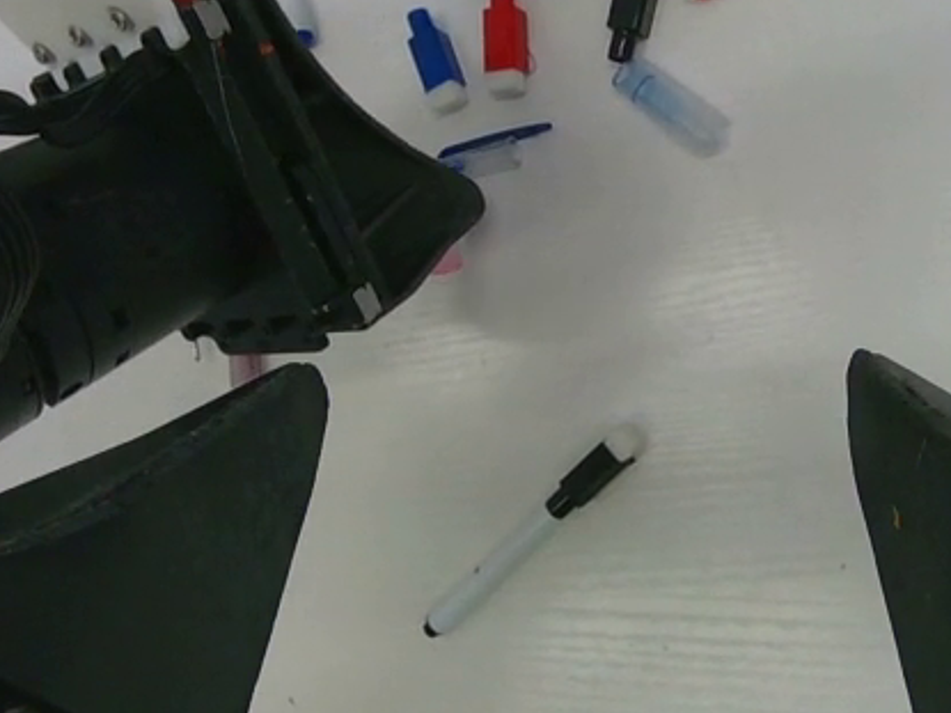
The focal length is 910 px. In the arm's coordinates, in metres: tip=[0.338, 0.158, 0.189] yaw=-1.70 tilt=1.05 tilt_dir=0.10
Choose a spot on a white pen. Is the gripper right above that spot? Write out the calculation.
White pen: at (622, 443)
Where the gripper would land: (777, 380)
Offset right in the image: about -0.053 m
Offset up in the image: about -0.021 m
Image right, in the arm's axes = (cos(yaw), sin(yaw)) = (cos(-1.70), sin(-1.70)) = (-0.129, -0.992)
Image up, in the arm's axes = (-sin(yaw), cos(yaw)) = (0.992, -0.129)
Move = offset right * image right + offset up * image up = -0.053 * (-0.129, -0.992) + (-0.021) * (0.992, -0.129) = (-0.014, 0.055) m
Target = tip + move = (0.338, 0.158) + (-0.014, 0.055) = (0.324, 0.213) m
Length of the move = sqrt((-0.014)^2 + 0.055^2) = 0.057 m
Lined up (within 0.02 m)? 0.057 >= 0.02, so no
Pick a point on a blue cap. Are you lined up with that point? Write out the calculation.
Blue cap: at (434, 53)
Where the gripper would land: (777, 380)
Offset right in the image: about -0.121 m
Offset up in the image: about 0.121 m
Image right, in the arm's axes = (cos(yaw), sin(yaw)) = (cos(-1.70), sin(-1.70)) = (-0.129, -0.992)
Image up, in the arm's axes = (-sin(yaw), cos(yaw)) = (0.992, -0.129)
Move = offset right * image right + offset up * image up = -0.121 * (-0.129, -0.992) + 0.121 * (0.992, -0.129) = (0.136, 0.104) m
Target = tip + move = (0.338, 0.158) + (0.136, 0.104) = (0.474, 0.262) m
Length of the move = sqrt(0.136^2 + 0.104^2) = 0.171 m
Lined up (within 0.02 m)? 0.171 >= 0.02, so no
